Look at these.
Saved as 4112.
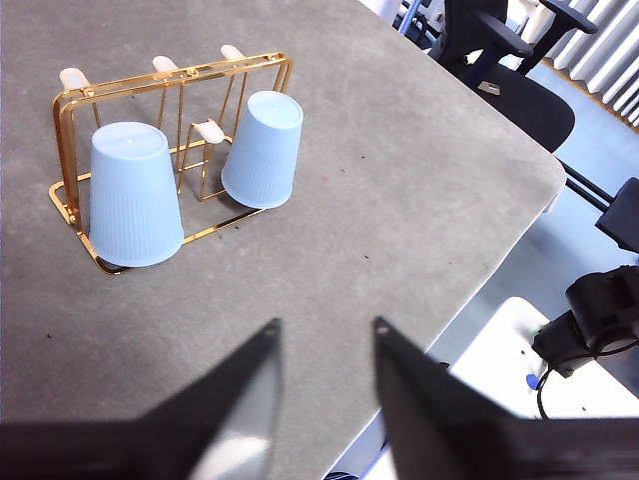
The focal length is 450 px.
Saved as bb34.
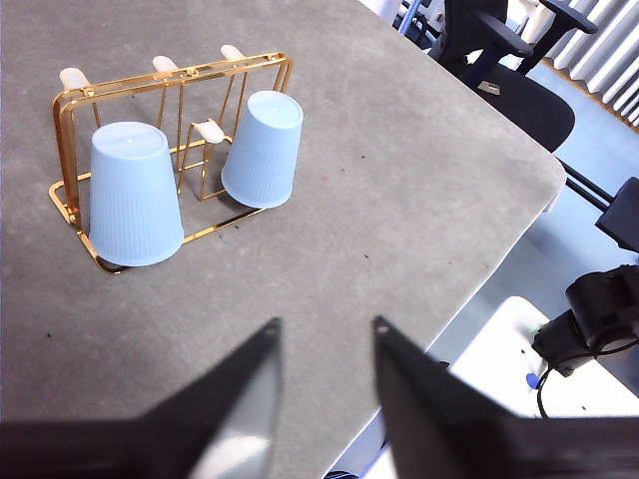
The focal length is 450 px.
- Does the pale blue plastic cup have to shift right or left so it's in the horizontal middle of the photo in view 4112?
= right
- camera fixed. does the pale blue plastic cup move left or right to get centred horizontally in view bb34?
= right
